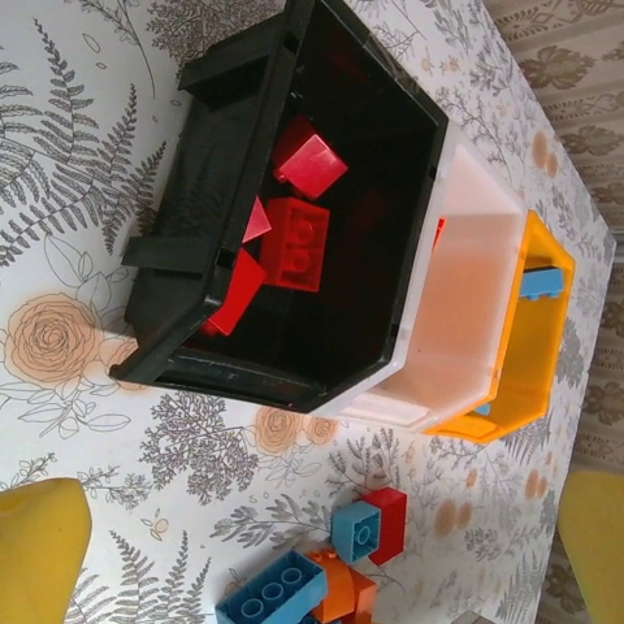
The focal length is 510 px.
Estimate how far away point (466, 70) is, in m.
0.43
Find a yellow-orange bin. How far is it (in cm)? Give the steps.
Position in the image: (533, 330)
Endpoints: (476, 443), (566, 253)
Size in pixels = √((566 - 476)² + (443 - 253)²) = 210 px
Actual size ≈ 18.3 cm
Distance from the camera = focal length × actual size / size in pixels = 510 × 18.3 / 210 = 44.4 cm
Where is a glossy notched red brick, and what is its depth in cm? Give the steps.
Position in the image: (307, 163)
Endpoints: (281, 181), (324, 141)
Size in pixels = √((324 - 281)² + (181 - 141)²) = 59 px
Actual size ≈ 3.2 cm
Distance from the camera = focal length × actual size / size in pixels = 510 × 3.2 / 59 = 27.7 cm
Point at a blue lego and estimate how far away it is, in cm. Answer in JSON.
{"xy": [290, 588], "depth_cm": 31.3}
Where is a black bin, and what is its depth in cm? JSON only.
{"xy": [299, 347], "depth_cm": 29.7}
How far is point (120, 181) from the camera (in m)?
0.23
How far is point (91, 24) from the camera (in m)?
0.22
